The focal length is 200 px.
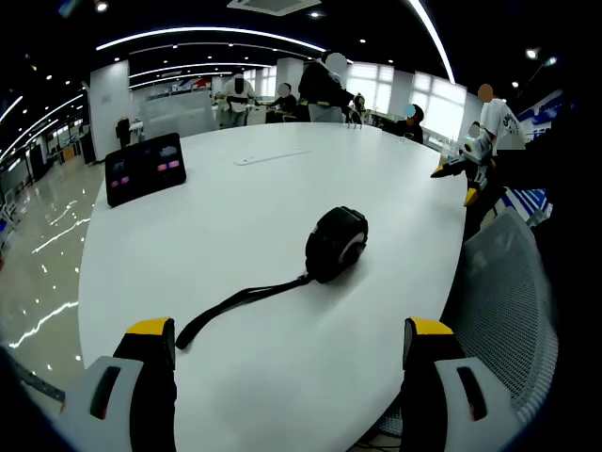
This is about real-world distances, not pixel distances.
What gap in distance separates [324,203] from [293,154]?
0.33 metres

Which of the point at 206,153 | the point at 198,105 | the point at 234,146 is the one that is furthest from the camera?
the point at 198,105

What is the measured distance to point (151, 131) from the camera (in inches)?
29.91

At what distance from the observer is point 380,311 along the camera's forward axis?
0.733ft

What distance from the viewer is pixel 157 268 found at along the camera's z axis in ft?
0.79

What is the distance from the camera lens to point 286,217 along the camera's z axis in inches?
14.34

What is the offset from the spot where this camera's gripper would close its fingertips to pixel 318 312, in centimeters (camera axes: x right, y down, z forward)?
(2.2, 3.9, 10.4)

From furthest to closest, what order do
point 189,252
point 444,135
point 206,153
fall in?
point 444,135 → point 206,153 → point 189,252

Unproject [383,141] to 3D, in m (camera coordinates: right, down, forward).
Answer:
(0.590, -0.597, 1.177)

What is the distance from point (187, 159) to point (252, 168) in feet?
0.88

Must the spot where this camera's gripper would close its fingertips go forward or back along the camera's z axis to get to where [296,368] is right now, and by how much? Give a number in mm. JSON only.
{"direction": "forward", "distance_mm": 48}

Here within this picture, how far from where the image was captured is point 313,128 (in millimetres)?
1176

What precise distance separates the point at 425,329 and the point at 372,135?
1551 millimetres

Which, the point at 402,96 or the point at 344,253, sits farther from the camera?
the point at 402,96

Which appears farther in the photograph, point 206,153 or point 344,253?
point 206,153

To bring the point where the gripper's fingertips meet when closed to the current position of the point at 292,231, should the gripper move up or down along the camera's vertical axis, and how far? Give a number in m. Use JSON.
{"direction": "up", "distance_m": 0.055}

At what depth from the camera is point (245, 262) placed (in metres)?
0.27

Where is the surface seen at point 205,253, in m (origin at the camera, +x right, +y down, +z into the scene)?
(-0.137, 0.037, 0.275)

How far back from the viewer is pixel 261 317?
0.677ft

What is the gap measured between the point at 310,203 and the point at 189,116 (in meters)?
1.01

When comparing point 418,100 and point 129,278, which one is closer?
point 129,278

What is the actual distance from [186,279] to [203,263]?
36 millimetres

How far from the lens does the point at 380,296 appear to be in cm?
24.3

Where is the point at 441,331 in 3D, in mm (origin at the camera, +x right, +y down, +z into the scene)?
(77, 54, 74)

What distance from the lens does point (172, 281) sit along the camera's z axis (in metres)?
0.23

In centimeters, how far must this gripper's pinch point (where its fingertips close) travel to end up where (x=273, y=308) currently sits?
11.2

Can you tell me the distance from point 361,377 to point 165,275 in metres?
0.28
